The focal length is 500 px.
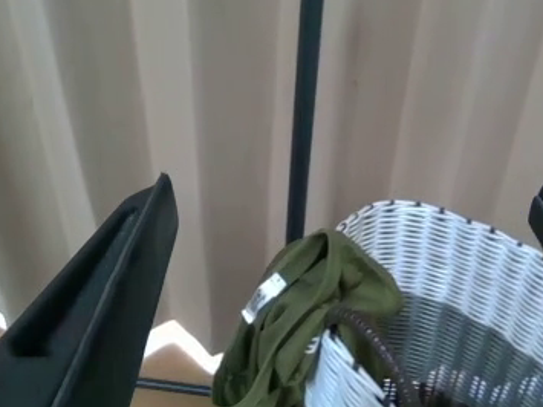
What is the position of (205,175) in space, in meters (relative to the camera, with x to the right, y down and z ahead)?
(-0.092, -0.040, 0.726)

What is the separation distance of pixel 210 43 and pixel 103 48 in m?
0.132

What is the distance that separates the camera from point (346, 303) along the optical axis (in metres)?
0.404

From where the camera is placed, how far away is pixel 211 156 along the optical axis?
27.89 inches

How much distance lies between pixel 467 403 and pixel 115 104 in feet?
2.149

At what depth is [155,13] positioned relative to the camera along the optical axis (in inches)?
23.64

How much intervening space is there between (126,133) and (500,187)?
0.533m

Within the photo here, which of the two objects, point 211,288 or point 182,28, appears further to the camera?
point 211,288

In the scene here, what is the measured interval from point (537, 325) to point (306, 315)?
35.2 cm

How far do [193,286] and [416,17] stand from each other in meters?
0.541

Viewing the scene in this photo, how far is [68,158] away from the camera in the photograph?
2.366 feet

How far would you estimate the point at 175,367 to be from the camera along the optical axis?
0.940 m

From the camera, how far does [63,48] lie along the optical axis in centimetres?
63.7

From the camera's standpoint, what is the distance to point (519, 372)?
619 millimetres

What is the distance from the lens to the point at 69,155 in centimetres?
71.9

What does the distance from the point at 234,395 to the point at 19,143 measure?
470 mm

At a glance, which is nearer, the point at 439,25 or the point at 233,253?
the point at 439,25

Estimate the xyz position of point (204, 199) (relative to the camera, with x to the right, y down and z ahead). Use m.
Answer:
(-0.097, -0.005, 0.749)

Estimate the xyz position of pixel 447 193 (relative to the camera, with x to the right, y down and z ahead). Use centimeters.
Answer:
(25.8, -1.5, 70.4)

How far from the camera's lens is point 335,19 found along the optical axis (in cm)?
59.0

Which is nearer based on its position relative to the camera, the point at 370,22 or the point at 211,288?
the point at 370,22
